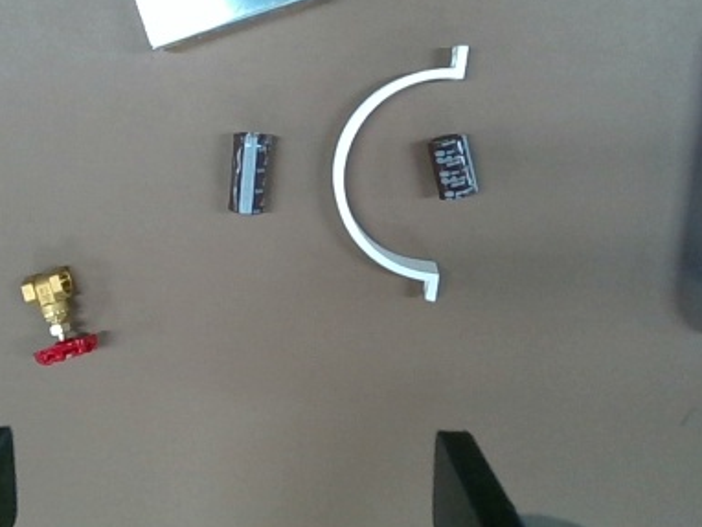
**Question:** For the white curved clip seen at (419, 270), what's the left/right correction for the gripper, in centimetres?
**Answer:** Right: 12.9cm

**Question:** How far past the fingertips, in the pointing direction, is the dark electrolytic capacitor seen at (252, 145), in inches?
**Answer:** About 15.3in

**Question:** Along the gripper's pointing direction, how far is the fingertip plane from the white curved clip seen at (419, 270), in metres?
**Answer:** About 0.398m

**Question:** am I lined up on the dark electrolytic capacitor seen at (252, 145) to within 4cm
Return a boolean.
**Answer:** False

